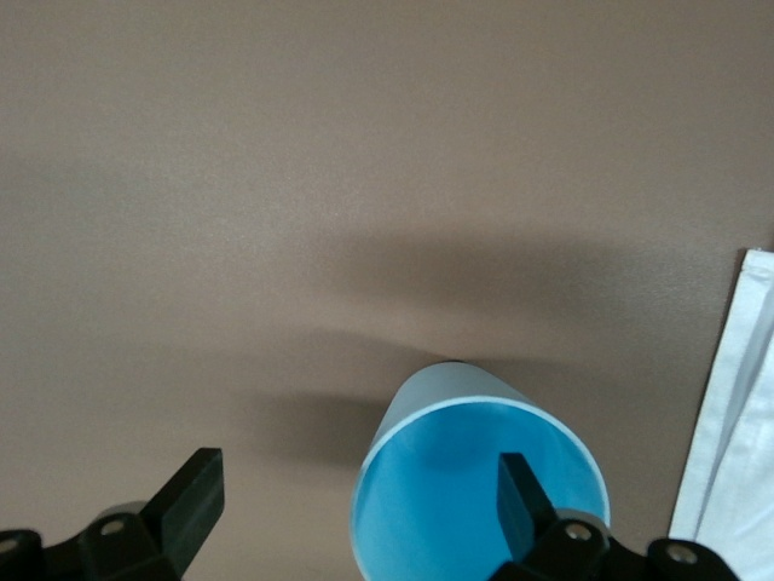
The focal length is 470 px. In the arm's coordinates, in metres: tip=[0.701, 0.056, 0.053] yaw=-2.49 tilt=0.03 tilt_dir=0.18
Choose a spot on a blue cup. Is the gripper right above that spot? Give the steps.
Blue cup: at (423, 519)
Where the gripper would land: (361, 473)
Offset right in the image ≈ 0.022 m
Offset up in the image ≈ -0.028 m
Image right, in the arm's axes = (cos(yaw), sin(yaw)) = (cos(-2.49), sin(-2.49)) = (-0.795, -0.606)
Image up, in the arm's axes = (-sin(yaw), cos(yaw)) = (0.606, -0.795)
Move = offset right × image right + offset up × image up = 0.022 × (-0.795, -0.606) + (-0.028) × (0.606, -0.795) = (-0.034, 0.009) m
Target = tip + move = (0.701, 0.056) + (-0.034, 0.009) = (0.667, 0.065) m
Length of the move = √((-0.034)² + 0.009²) = 0.035 m
Lined up (within 0.02 m)? 0.035 ≥ 0.02, so no
